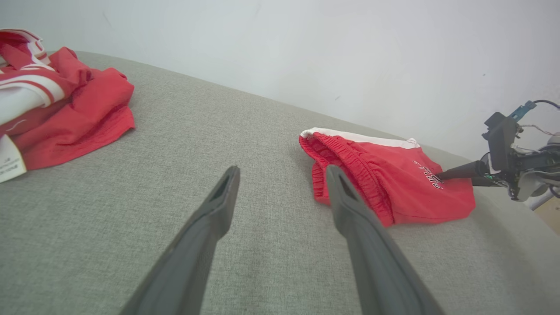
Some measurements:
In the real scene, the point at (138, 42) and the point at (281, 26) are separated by 33.9 cm, point to point.
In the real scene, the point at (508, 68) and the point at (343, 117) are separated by 48.8 cm, point to point.
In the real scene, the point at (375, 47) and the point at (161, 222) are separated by 59.5 cm, point to point.
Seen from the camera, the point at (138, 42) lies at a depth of 48.4 cm.
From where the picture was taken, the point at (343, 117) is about 63.7 cm away.
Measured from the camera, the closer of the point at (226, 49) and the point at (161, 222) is the point at (161, 222).
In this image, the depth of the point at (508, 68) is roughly 57.1 cm.
